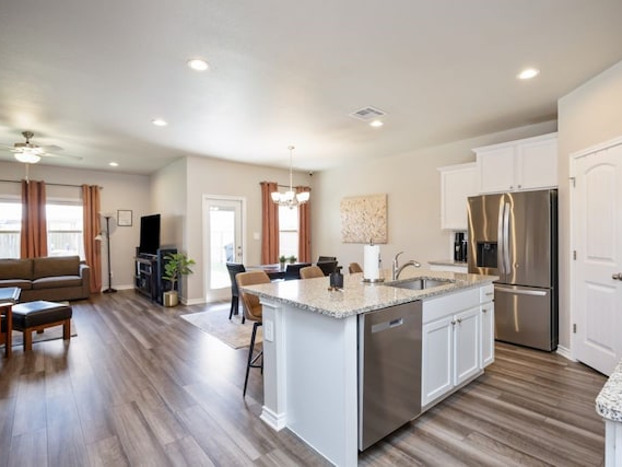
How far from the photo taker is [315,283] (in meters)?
2.77

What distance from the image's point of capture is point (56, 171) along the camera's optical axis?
733 cm

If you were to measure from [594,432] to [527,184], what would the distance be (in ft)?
8.84

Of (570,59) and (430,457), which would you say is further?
(570,59)

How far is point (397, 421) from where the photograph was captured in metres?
2.13

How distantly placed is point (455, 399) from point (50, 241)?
8.32 m

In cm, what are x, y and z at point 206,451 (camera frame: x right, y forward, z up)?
(-65, 210, -136)

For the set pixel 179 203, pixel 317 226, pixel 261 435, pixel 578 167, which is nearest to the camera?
pixel 261 435

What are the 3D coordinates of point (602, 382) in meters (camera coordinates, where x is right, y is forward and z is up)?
(2.58, 2.84, -1.32)

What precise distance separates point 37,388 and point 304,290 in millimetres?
2593

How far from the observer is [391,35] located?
7.96 feet

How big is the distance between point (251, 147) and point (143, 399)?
4.02 m

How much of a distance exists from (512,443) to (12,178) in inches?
355

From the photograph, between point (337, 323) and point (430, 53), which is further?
point (430, 53)

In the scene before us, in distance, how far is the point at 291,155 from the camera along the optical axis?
622 centimetres

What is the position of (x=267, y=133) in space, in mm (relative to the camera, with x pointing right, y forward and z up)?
(-630, 4858, 1450)

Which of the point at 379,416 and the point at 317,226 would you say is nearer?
the point at 379,416

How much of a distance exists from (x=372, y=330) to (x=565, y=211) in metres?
2.94

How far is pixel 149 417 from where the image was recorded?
2.51 metres

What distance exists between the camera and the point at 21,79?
3191 millimetres

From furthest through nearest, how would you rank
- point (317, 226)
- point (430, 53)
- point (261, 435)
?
1. point (317, 226)
2. point (430, 53)
3. point (261, 435)

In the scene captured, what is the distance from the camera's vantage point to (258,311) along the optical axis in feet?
9.96

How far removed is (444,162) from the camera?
5335 mm
